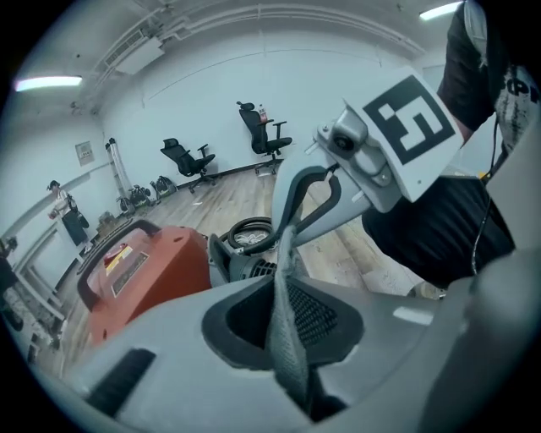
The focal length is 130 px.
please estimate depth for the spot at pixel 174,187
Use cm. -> Close to 253.0 cm.
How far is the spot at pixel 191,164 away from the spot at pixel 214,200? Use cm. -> roughly 115.5 cm
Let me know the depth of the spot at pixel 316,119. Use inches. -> Estimated at 81.9 in.
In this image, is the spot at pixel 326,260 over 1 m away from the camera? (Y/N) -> N.
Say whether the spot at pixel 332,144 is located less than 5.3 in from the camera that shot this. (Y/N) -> Y.
